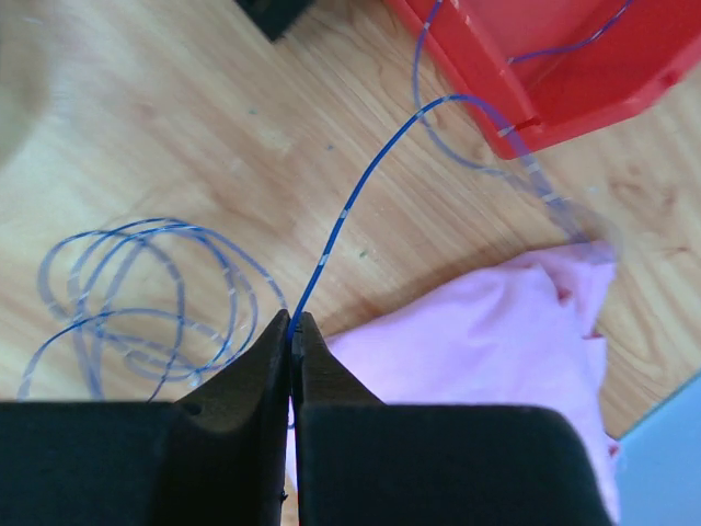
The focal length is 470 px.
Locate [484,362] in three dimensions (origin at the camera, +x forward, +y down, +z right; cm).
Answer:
(30.0, 6.2, 8.3)

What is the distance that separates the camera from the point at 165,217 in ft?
0.83

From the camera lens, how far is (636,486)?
436 millimetres

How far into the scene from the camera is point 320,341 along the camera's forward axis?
0.381 feet

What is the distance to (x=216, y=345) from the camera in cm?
28.7

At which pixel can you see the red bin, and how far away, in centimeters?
(599, 77), 23.1 centimeters

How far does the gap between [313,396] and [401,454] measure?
50 mm

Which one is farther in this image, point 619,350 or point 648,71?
point 619,350

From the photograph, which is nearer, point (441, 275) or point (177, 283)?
point (177, 283)

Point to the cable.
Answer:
(374, 163)

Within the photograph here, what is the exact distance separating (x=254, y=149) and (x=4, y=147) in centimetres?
12.6

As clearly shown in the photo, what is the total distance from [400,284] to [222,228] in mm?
114

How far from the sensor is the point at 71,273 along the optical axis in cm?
25.3

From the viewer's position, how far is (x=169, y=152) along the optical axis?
24.3 cm

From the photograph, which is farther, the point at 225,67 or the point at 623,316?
the point at 623,316

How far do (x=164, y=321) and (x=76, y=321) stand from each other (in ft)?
0.17

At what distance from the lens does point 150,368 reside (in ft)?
0.93

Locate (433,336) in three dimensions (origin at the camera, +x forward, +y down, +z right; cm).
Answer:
(28.7, 4.4, 4.9)

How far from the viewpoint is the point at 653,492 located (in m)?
0.43
